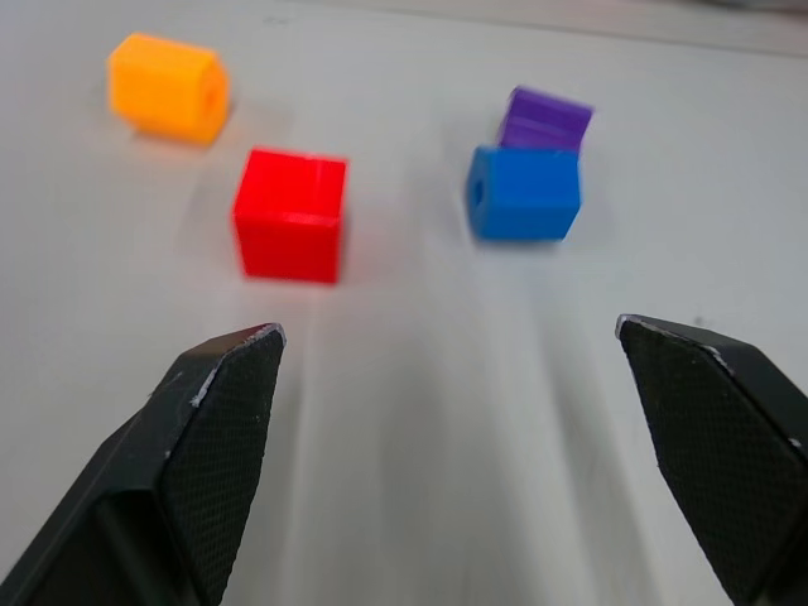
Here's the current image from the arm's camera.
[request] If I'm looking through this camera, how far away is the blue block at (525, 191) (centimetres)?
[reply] 16.2 centimetres.
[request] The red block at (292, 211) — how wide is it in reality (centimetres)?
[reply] 2.9 centimetres.
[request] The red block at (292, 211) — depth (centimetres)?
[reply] 13.6 centimetres.
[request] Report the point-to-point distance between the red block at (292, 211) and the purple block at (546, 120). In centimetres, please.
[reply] 10.8 centimetres.
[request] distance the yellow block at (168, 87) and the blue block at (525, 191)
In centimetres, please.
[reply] 12.4 centimetres.
